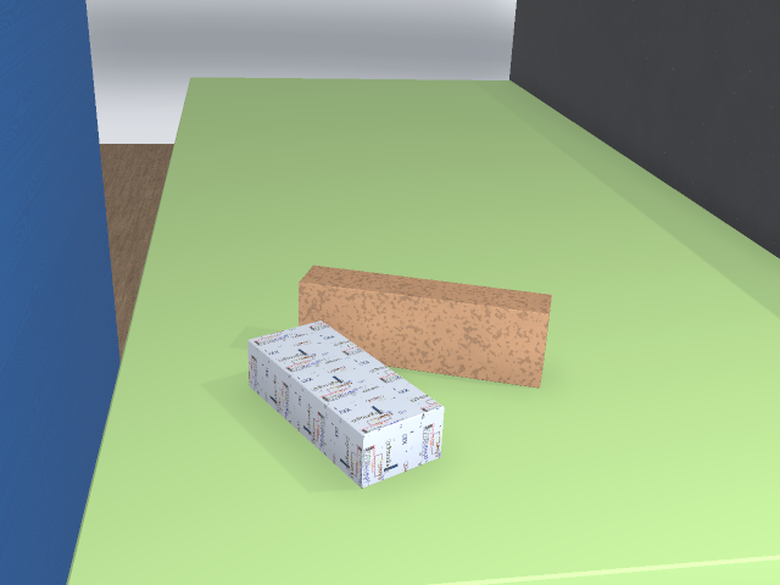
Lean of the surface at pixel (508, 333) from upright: 0 deg
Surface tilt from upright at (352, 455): 0 deg
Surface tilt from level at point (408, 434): 90 deg
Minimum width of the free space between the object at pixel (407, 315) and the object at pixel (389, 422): 0.6 in
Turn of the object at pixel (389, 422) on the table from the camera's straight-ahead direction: 37 deg
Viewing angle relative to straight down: 66 deg
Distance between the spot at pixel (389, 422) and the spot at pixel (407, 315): 6.7 in
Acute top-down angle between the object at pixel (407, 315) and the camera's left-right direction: 13 deg
